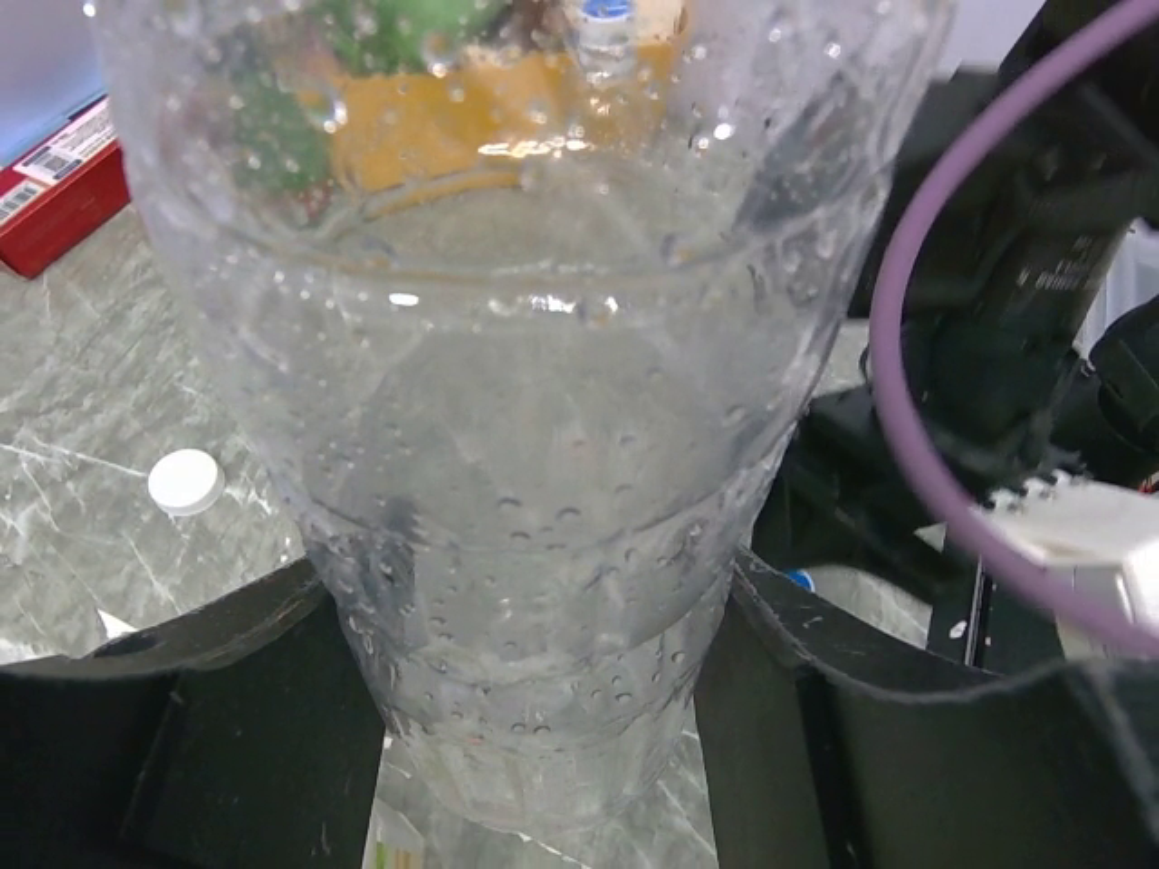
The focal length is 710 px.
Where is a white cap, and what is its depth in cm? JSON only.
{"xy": [187, 480], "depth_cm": 41.6}
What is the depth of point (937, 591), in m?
0.250
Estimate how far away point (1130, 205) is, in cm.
19.7
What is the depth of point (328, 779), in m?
0.099
